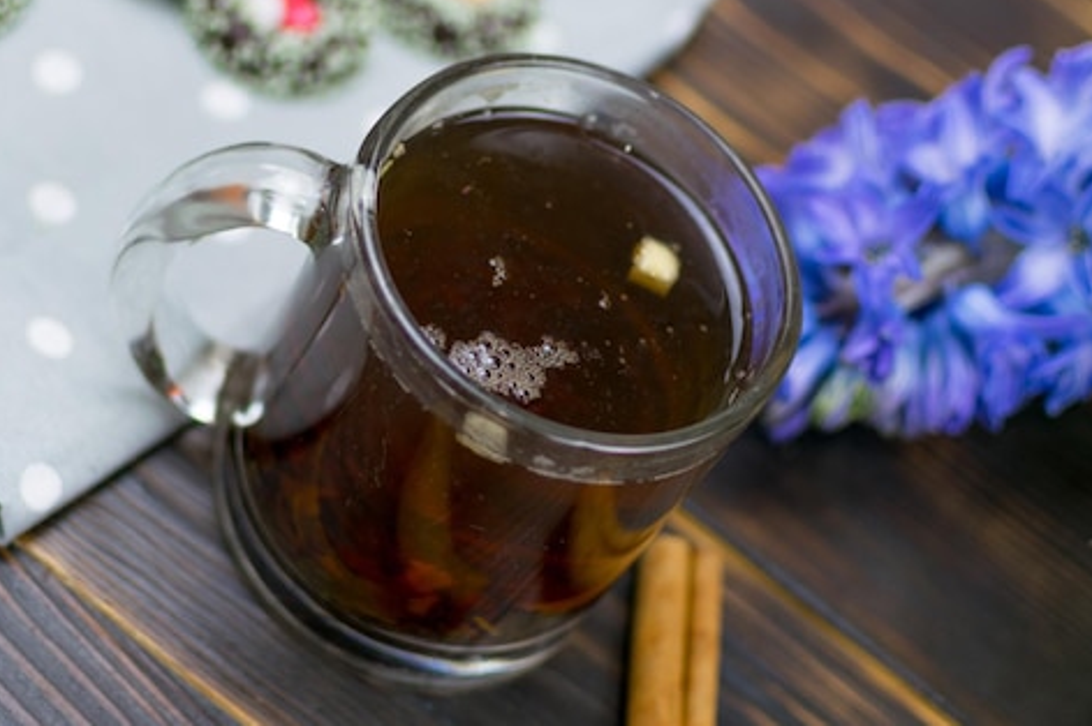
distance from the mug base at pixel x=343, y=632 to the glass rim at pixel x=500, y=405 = 3.2 inches
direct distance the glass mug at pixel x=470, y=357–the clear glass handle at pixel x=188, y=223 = 2.3 inches
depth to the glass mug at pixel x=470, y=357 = 17.1 inches
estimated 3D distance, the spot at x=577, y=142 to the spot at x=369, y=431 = 2.7 inches
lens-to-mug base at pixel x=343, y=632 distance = 18.8 inches
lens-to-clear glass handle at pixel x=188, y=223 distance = 17.8 inches
